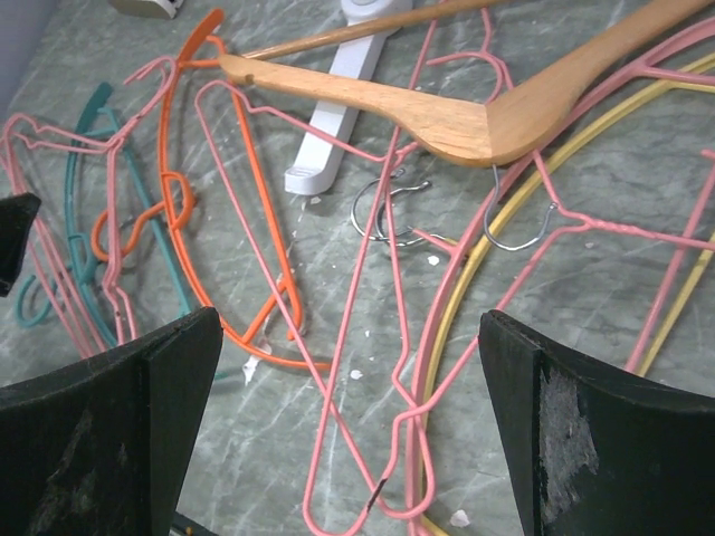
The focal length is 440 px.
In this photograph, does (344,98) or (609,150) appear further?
(344,98)

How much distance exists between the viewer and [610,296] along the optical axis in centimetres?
25.9

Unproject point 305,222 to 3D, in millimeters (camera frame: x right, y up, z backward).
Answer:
(-48, 34, -353)

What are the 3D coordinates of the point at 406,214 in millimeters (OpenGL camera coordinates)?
(29, 37, -323)

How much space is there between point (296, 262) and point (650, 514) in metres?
0.300

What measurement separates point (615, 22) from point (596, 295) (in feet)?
0.652

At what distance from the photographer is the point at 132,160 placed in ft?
1.461

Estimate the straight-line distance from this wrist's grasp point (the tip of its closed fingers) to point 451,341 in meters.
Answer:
0.151

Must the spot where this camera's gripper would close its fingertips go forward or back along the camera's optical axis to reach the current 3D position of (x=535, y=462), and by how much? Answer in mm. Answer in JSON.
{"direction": "back", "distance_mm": 49}

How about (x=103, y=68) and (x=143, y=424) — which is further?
(x=103, y=68)

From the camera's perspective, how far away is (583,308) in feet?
0.861

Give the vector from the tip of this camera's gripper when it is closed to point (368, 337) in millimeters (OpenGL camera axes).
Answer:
(5, -34, -157)

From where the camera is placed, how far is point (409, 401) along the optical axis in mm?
257

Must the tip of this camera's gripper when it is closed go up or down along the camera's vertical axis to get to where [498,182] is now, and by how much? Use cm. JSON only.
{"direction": "up", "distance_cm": 6.8}

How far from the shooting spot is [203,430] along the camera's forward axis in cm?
33.3

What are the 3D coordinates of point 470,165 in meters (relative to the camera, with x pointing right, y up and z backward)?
(0.067, 0.063, -0.280)

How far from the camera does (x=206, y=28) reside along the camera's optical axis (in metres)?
0.454

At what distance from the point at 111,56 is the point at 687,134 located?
0.596 meters

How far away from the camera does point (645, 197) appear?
0.268 meters

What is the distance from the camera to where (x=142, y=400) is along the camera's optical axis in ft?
0.323

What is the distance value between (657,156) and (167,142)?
1.395ft

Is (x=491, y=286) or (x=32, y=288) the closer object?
(x=491, y=286)

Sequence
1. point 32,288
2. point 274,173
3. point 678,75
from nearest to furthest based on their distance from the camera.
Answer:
point 678,75 → point 274,173 → point 32,288

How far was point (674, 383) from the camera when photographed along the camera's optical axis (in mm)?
236

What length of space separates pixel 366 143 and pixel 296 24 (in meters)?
0.168

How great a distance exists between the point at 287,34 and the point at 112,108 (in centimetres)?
22.9

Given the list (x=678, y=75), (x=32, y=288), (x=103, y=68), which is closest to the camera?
(x=678, y=75)
